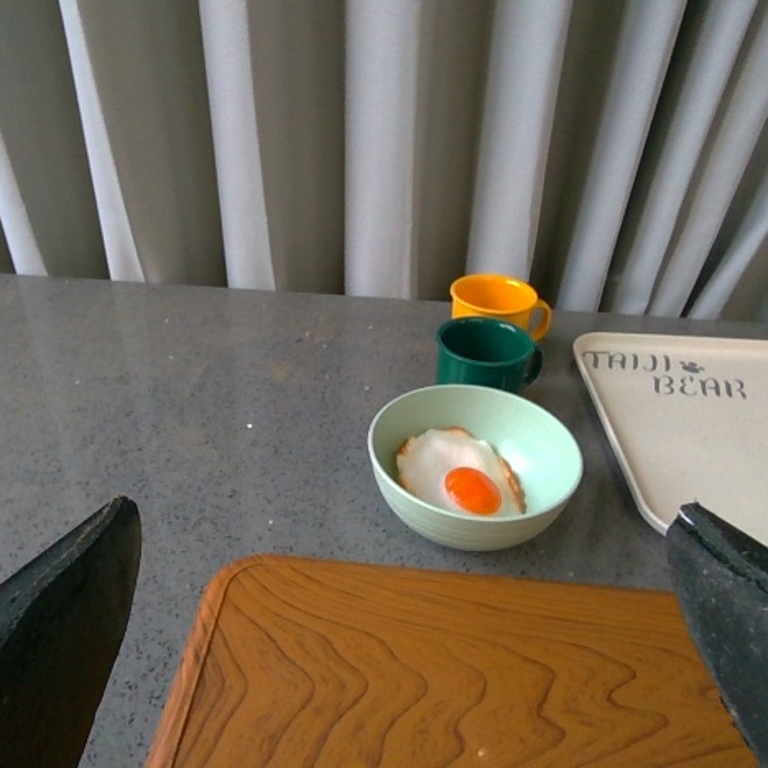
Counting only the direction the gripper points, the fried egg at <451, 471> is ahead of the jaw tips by 25.6 cm.
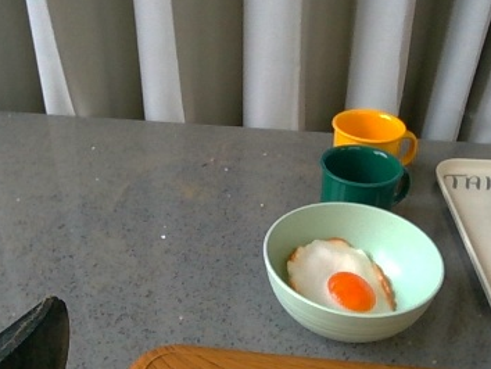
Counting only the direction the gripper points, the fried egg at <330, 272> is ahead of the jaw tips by 26.1 cm.
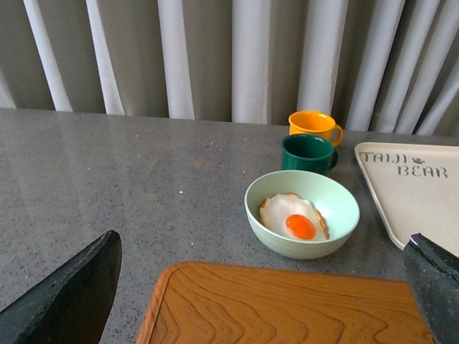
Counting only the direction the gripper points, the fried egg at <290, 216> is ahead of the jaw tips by 25.7 cm.
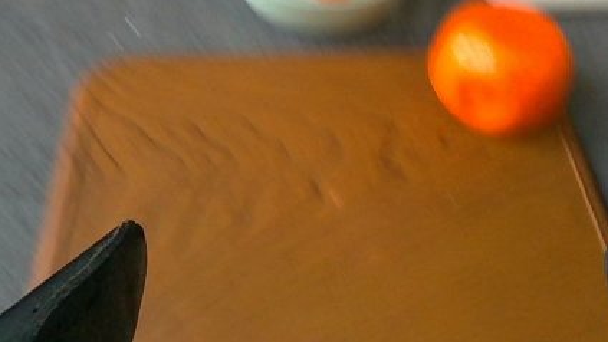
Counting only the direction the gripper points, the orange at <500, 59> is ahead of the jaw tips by 18.5 cm.
